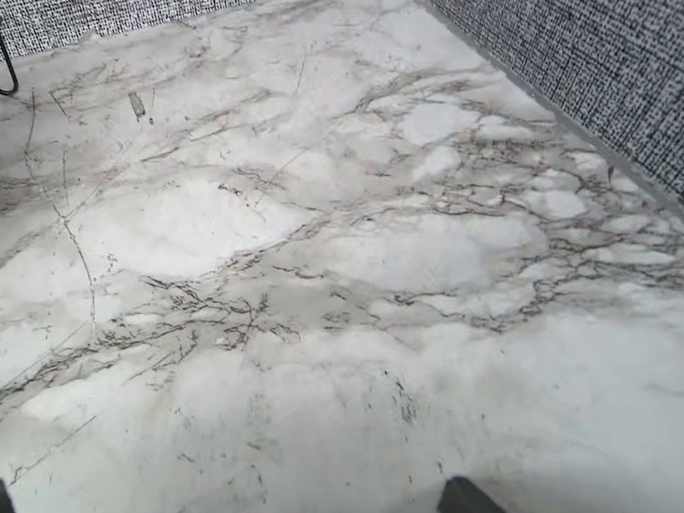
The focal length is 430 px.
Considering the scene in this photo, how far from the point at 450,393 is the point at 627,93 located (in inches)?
11.68

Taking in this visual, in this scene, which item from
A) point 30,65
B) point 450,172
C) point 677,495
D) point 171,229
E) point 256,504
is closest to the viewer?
point 256,504

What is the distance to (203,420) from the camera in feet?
0.637

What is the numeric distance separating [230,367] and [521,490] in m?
0.130

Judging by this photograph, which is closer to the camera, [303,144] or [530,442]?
[530,442]

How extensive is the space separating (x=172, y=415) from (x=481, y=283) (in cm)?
17.5

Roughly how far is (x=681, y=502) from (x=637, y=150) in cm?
27.3

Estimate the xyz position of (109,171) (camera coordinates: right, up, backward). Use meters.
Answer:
(-0.179, 0.062, -0.300)

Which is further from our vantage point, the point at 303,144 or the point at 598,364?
the point at 303,144

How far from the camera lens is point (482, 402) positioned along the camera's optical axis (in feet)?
0.712

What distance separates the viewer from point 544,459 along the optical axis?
20.4cm

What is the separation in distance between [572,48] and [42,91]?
1.585 feet

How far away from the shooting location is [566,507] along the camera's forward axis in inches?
7.61

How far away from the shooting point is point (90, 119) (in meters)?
0.342

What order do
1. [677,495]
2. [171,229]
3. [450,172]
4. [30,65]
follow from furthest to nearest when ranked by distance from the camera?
[30,65], [450,172], [171,229], [677,495]

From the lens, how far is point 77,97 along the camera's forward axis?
363 millimetres

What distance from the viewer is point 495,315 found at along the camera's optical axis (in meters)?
0.248

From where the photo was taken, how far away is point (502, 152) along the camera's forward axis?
0.333m

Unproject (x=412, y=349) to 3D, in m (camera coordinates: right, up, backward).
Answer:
(0.031, -0.043, -0.230)

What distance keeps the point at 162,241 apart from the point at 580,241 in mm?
243

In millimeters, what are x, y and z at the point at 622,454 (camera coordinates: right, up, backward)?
(107, -75, -210)

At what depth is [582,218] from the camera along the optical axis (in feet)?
0.969

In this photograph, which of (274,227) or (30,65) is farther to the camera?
(30,65)
